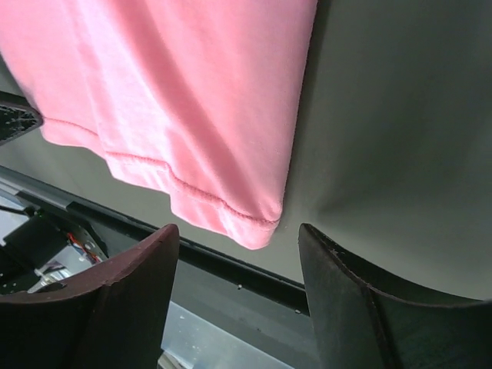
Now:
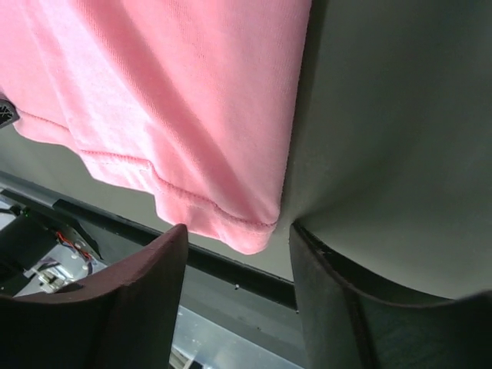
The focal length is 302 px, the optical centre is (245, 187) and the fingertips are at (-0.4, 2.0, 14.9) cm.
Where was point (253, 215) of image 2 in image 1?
[258, 212]
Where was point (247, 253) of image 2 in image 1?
[251, 248]
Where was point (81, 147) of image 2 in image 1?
[107, 148]
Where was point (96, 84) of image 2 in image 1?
[126, 94]
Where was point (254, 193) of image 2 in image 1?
[259, 192]
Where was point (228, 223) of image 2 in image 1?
[236, 219]
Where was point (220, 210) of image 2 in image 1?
[228, 207]
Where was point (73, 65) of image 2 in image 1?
[108, 77]
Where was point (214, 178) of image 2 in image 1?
[225, 178]
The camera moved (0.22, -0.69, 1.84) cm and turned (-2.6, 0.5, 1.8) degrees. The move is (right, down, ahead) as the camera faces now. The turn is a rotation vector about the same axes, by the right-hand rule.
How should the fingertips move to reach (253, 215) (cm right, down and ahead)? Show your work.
In image 1: (258, 212)
Lens distortion: small
With the camera's turn undone = (258, 212) rotated by (2.6, -0.5, -1.8) degrees = (256, 198)
Shift in y = 198 − 215 = -17 px
Pixels from centre = 198 − 187 = 11 px
Depth = (focal length × move down − pixels from centre × move ahead) / shift = (302 × (-0.69) − 11 × 1.84) / (-17) = (-208.38 − 20.24) / (-17) = -228.62 / (-17) = 13.4 cm
Right of the camera = (x − centre x) × depth / focal length = (253 − 245) × 13.4 / 302 = 0.4 cm
Down from the camera = (y − centre y) × depth / focal length = (215 − 187) × 13.4 / 302 = 1.2 cm
Offset = (right, down, depth) − fingertips = (0.4, 1.2, 13.4) − (-0.4, 2.0, 14.9) = (0.8, -0.8, -1.5) cm
Between the fingers? maybe
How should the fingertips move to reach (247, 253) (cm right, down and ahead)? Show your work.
In image 1: (251, 248)
Lens distortion: small
With the camera's turn undone = (251, 248) rotated by (2.6, -0.5, -1.8) degrees = (250, 234)
Shift in y = 234 − 253 = -19 px
Pixels from centre = 234 − 187 = 47 px
Depth = (focal length × move down − pixels from centre × move ahead) / shift = (302 × (-0.69) − 47 × 1.84) / (-19) = (-208.38 − 86.48) / (-19) = -294.86 / (-19) = 15.5 cm
Right of the camera = (x − centre x) × depth / focal length = (247 − 245) × 15.5 / 302 = 0.1 cm
Down from the camera = (y − centre y) × depth / focal length = (253 − 187) × 15.5 / 302 = 3.4 cm
Offset = (right, down, depth) − fingertips = (0.1, 3.4, 15.5) − (-0.4, 2.0, 14.9) = (0.5, 1.4, 0.6) cm
Between the fingers? maybe
